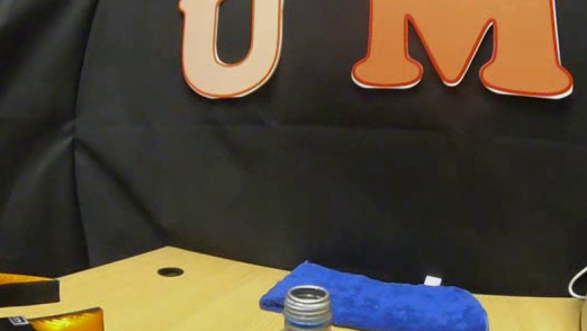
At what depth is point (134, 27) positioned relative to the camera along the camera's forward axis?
802mm

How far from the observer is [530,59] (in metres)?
0.433

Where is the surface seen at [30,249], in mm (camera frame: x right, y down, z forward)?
(-652, 210, 685)

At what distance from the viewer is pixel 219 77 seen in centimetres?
68.4

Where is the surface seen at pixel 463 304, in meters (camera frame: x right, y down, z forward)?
(0.254, 0.236, 0.461)

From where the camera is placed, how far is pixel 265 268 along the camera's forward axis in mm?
686

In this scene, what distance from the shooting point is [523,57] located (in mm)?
437

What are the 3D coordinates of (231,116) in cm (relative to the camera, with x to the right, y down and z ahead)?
(-12.1, -10.7, 68.1)

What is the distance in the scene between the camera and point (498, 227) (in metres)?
0.505

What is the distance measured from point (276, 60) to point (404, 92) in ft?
0.787

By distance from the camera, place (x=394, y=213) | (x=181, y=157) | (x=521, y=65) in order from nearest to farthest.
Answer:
(x=521, y=65) → (x=394, y=213) → (x=181, y=157)

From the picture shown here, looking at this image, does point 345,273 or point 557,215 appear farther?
point 345,273

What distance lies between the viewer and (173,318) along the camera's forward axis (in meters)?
0.462

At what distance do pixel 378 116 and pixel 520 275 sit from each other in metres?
0.396

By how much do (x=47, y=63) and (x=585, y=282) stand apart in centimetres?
132.7

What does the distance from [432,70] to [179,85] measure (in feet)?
1.674

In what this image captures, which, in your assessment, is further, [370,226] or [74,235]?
[74,235]

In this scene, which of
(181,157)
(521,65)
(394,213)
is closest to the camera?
(521,65)

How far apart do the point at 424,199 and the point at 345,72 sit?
0.887 feet

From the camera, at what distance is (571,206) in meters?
0.436

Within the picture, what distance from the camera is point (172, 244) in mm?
784

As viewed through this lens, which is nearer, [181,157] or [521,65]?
[521,65]

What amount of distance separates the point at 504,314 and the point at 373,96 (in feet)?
1.503
